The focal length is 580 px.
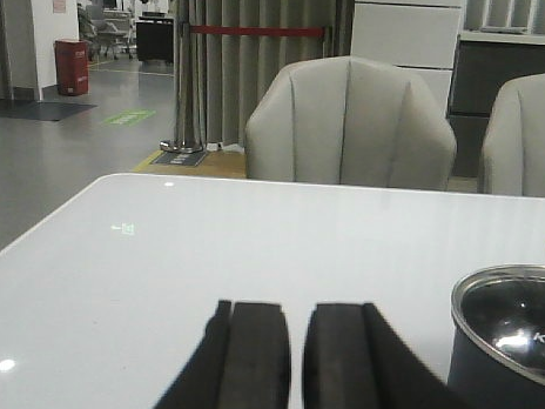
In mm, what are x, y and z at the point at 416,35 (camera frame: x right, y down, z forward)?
(677, -793, 2711)

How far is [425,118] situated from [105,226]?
0.779m

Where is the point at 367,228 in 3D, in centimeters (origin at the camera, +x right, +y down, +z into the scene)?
(12.4, 3.1, 75.1)

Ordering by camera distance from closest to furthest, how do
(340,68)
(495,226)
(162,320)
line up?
(162,320) < (495,226) < (340,68)

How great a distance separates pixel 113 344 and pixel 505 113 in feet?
3.376

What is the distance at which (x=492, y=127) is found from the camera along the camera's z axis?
48.12 inches

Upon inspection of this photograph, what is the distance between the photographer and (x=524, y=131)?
1250 millimetres

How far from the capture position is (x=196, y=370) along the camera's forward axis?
0.096 meters

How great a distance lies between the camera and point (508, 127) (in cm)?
122.2

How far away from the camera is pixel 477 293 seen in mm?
396

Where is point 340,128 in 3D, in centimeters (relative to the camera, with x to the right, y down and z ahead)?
(15.4, -17.3, 131.7)

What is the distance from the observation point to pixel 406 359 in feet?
0.328

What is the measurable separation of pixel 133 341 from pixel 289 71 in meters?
0.920

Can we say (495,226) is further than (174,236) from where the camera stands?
Yes

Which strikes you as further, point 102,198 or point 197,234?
point 102,198

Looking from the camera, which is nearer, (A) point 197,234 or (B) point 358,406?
(B) point 358,406

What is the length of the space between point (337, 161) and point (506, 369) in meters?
1.022

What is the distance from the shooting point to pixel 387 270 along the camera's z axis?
0.634 m

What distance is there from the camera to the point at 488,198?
887 millimetres

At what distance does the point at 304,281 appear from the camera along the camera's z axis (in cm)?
60.3

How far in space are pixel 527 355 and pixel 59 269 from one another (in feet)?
1.502

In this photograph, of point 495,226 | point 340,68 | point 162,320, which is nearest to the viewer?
point 162,320

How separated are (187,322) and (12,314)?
5.96 inches
